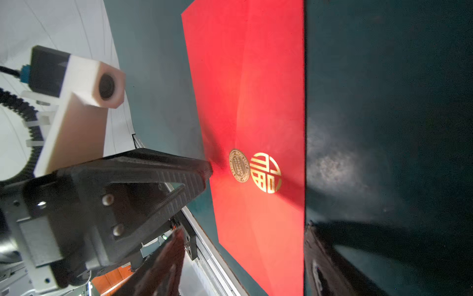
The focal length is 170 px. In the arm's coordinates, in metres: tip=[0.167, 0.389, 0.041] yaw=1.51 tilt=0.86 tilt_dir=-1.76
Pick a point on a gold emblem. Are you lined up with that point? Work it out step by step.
Gold emblem: at (265, 172)
Where the gripper would land if lowered vertically: (274, 214)
Gap right in the image ~ -0.011 m
Gap up in the image ~ 0.026 m
Image right, in the arm's axes = (cos(yaw), sin(yaw)) = (cos(1.51), sin(1.51)) = (0.061, 0.998)
Image up, in the arm's axes = (-sin(yaw), cos(yaw)) = (-0.998, 0.061)
Move = gap right * image right + gap up * image up = -0.011 * (0.061, 0.998) + 0.026 * (-0.998, 0.061) = (-0.027, -0.009) m
Target = tip + move = (0.167, 0.389) + (-0.027, -0.009) = (0.140, 0.380) m
Distance to move = sqrt((-0.027)**2 + (-0.009)**2) = 0.028 m
Lined up (within 0.02 m)? 0.028 >= 0.02, so no
